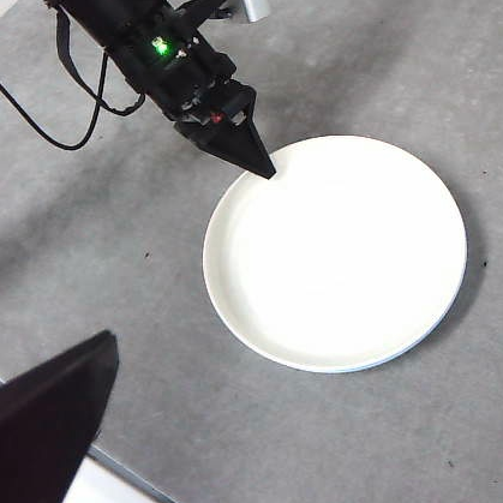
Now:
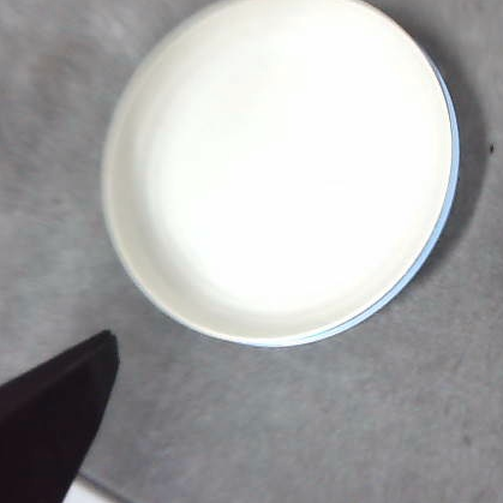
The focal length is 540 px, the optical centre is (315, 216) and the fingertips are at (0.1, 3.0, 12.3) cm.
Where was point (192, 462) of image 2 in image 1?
[229, 465]
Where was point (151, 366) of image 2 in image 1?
[206, 387]
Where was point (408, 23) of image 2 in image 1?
[437, 172]
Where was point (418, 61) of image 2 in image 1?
[444, 196]
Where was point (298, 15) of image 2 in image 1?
[354, 153]
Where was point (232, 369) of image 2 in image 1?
[273, 395]
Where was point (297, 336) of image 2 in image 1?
[330, 368]
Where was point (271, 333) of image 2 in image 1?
[311, 364]
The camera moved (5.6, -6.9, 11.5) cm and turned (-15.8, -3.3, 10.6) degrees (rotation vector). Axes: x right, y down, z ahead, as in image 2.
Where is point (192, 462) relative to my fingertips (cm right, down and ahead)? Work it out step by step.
Same point in image 1: (229, 465)
Lens distortion: small
With the camera's turn undone = (229, 465) rotated by (15.8, 3.3, -10.6) degrees = (296, 308)
Parallax in y = 308 - 462 = -154 px
Pixels from centre = 308 - 216 = 92 px
Depth = (focal length * move down - pixels from centre * move ahead) / parallax = (540 * (-6.9) - 92 * 11.5) / (-154) = (-3726 - 1058) / (-154) = -4784 / (-154) = 31.1 cm
Right of the camera = (x - centre x) * depth / focal length = (192 - 315) * 31.1 / 540 = -7.1 cm
Down from the camera = (y - centre y) * depth / focal length = (462 - 216) * 31.1 / 540 = 14.2 cm
Offset = (right, down, depth) - fingertips = (-7.1, 14.2, 31.1) - (0.1, 3.0, 12.3) = (-7.2, 11.2, 18.8) cm
Between the fingers? no
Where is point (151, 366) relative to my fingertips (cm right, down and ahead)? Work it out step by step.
Same point in image 1: (206, 387)
Lens distortion: small
With the camera's turn undone = (206, 387) rotated by (15.8, 3.3, -10.6) degrees = (261, 246)
Parallax in y = 246 - 366 = -120 px
Pixels from centre = 246 - 216 = 30 px
Depth = (focal length * move down - pixels from centre * move ahead) / parallax = (540 * (-6.9) - 30 * 11.5) / (-120) = (-3726 - 345) / (-120) = -4071 / (-120) = 33.9 cm
Right of the camera = (x - centre x) * depth / focal length = (151 - 315) * 33.9 / 540 = -10.3 cm
Down from the camera = (y - centre y) * depth / focal length = (366 - 216) * 33.9 / 540 = 9.4 cm
Offset = (right, down, depth) - fingertips = (-10.3, 9.4, 33.9) - (0.1, 3.0, 12.3) = (-10.4, 6.4, 21.6) cm
Between the fingers? no
